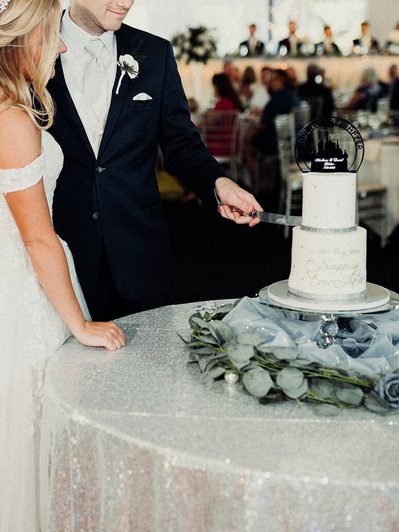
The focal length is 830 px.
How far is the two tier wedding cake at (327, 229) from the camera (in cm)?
146.5
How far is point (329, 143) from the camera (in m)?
1.50
